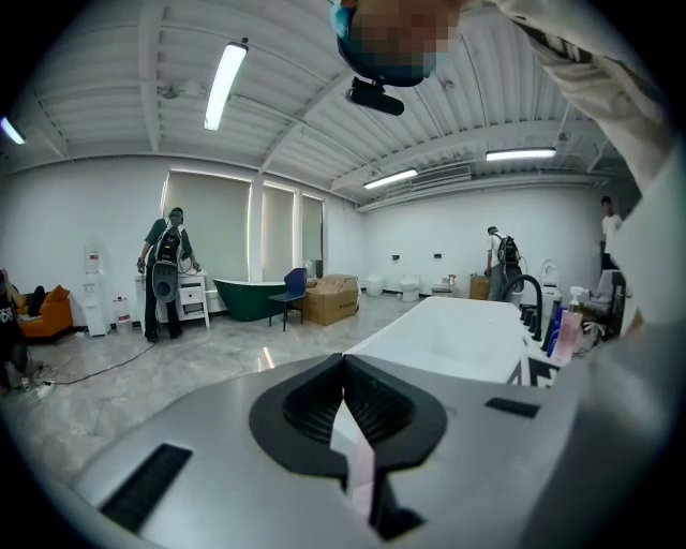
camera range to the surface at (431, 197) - 3.69 m.
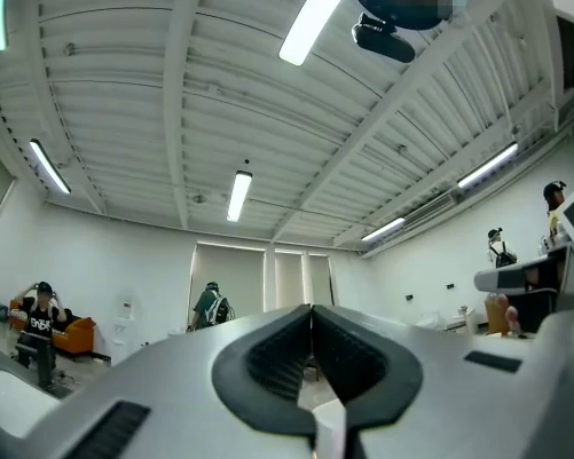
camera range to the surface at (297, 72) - 1.22 m.
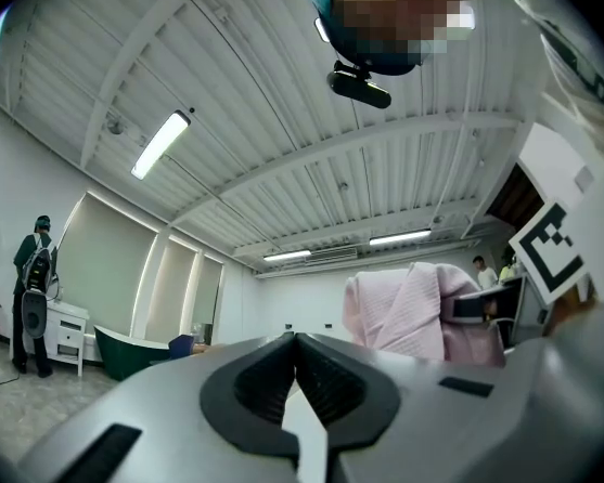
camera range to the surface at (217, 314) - 3.68 m.
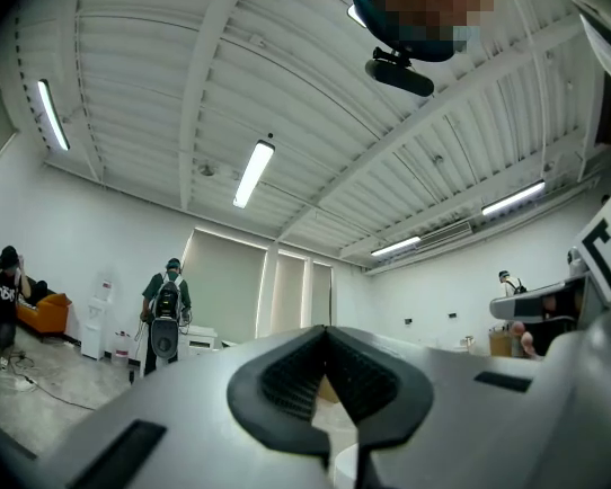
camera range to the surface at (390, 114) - 1.36 m.
